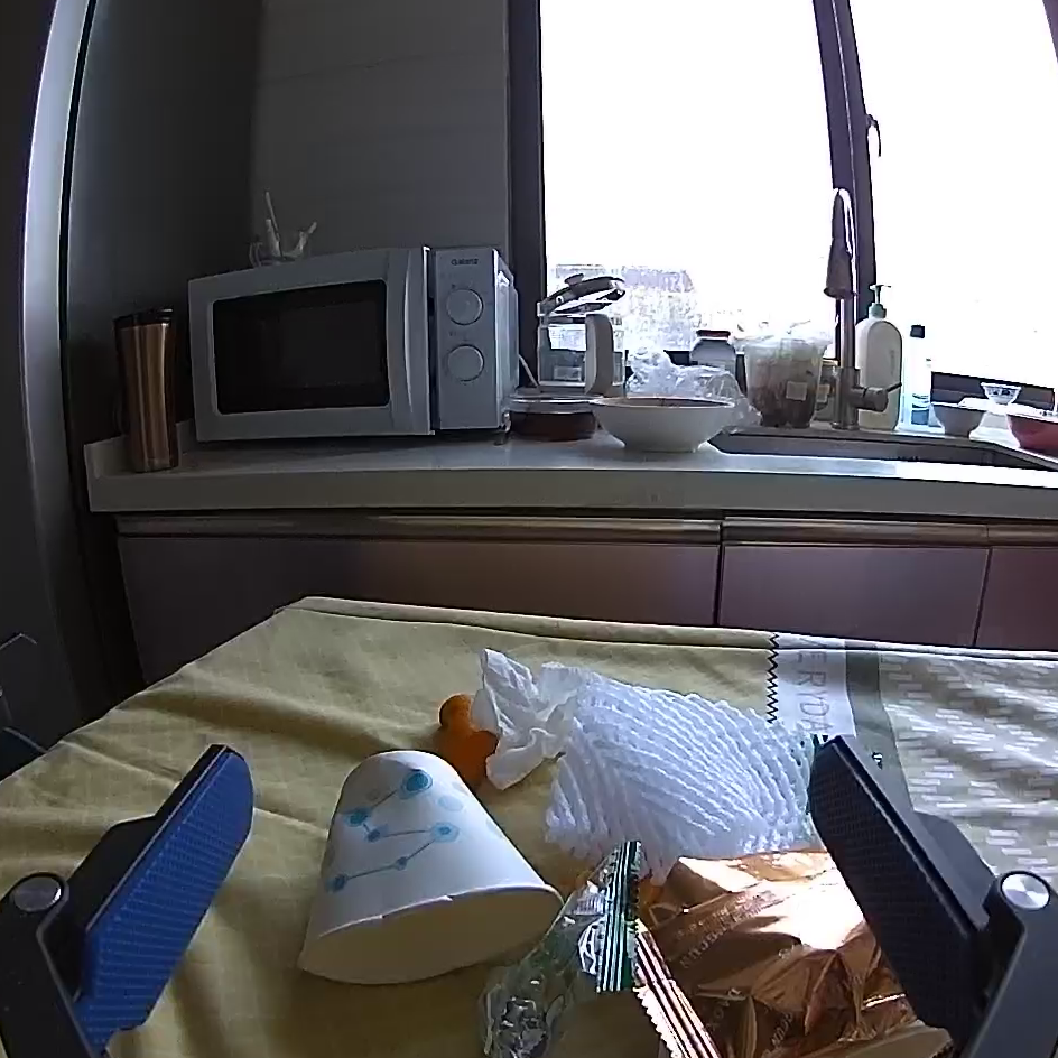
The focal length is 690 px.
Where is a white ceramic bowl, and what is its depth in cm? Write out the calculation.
Pixel: (649, 424)
Opposite edges: (601, 424), (727, 424)
Size in the image = 727 - 601 = 126 px
Real size ≈ 15.5 cm
Distance from the camera = focal length * real size / size in the image = 690 * 15.5 / 126 = 84.9 cm
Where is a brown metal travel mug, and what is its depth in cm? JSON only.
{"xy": [145, 337], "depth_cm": 72.4}
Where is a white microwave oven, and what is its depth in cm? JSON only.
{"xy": [369, 342], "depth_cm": 84.3}
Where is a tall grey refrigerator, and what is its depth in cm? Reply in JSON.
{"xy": [8, 155], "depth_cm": 53.3}
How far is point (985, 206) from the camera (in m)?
1.143
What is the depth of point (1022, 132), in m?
1.067
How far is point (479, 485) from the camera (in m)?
0.703
